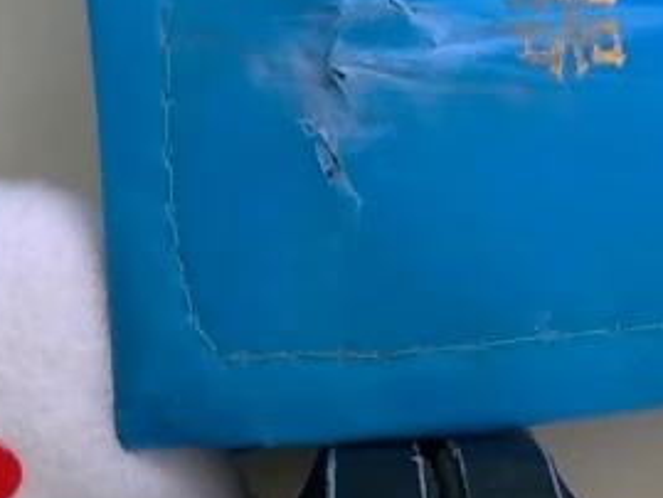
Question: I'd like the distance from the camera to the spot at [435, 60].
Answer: around 3.7 in

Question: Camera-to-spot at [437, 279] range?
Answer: around 3.4 in

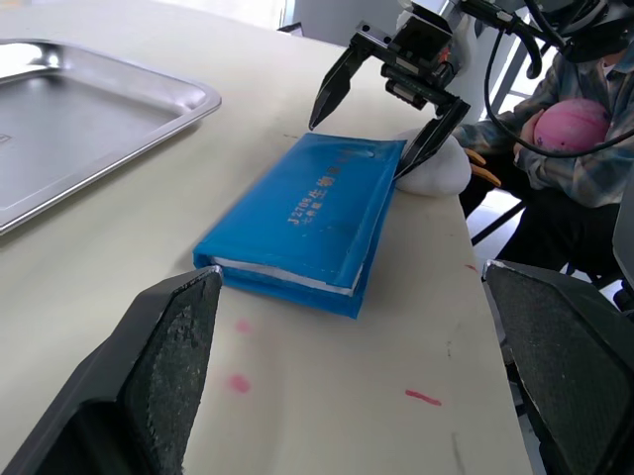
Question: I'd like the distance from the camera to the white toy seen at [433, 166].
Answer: around 11.4 in

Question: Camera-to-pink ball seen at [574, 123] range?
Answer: around 34.8 in

